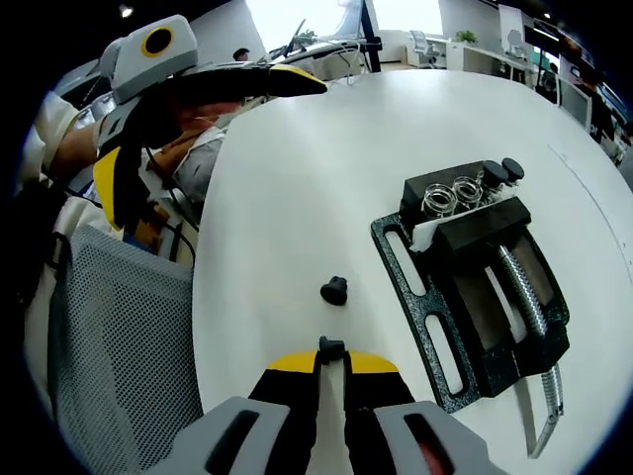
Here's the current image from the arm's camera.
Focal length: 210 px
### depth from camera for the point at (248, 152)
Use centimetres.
29 cm

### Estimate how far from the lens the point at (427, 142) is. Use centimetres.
21 cm

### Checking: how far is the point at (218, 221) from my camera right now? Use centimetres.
22 cm

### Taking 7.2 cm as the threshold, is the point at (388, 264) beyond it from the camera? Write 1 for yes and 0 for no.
1

